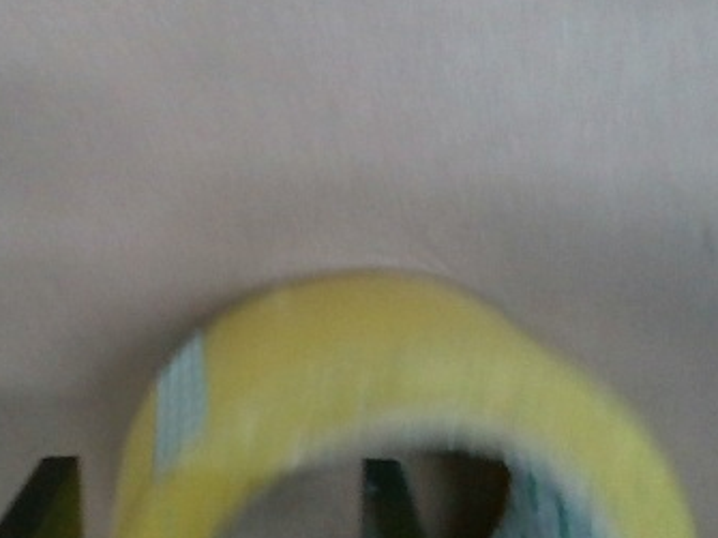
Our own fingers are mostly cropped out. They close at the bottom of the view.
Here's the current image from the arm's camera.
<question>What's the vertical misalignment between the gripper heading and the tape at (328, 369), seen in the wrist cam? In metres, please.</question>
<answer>Nudge it 0.039m up.</answer>
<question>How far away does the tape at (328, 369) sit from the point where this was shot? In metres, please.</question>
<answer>Roughly 0.140m from the viewpoint.</answer>
